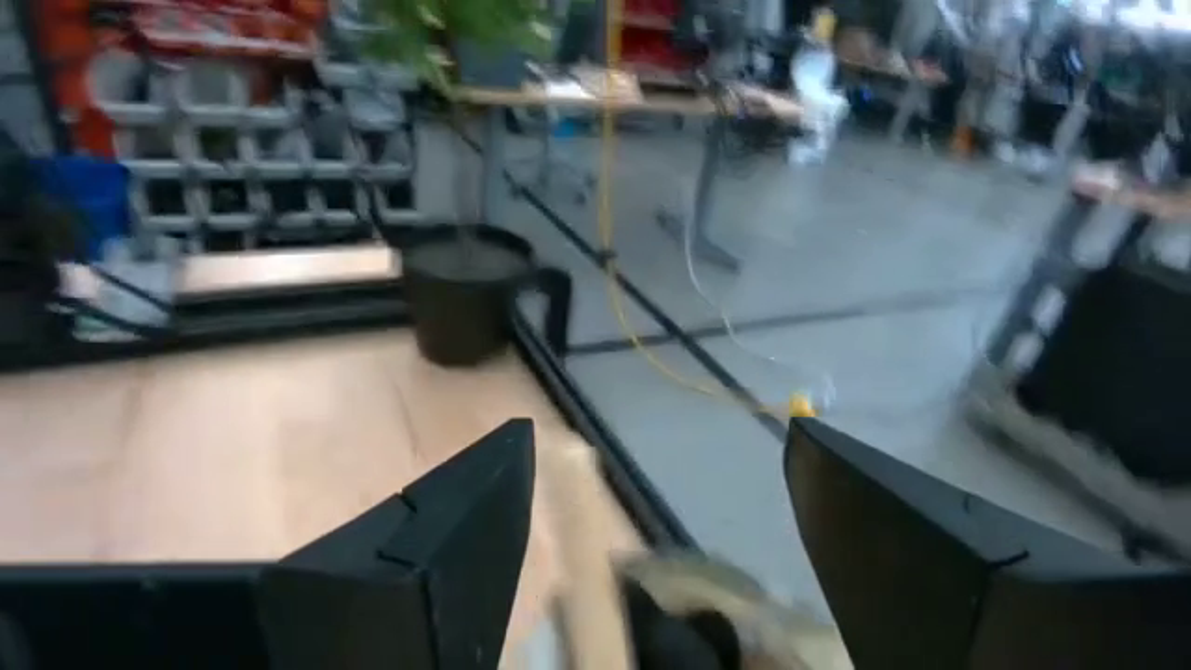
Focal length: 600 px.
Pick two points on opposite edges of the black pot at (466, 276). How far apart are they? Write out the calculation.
Actual size ≈ 11.4 cm
Edge pixels: (475, 228), (490, 355)
Size in the image = √((490 - 475)² + (355 - 228)²) = 128 px
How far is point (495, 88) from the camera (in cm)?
206.8
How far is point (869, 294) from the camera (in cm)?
304.4
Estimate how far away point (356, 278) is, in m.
0.582
